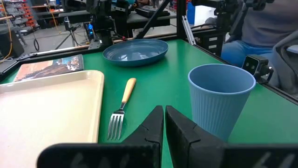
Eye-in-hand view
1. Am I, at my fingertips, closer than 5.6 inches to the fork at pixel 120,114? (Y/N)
N
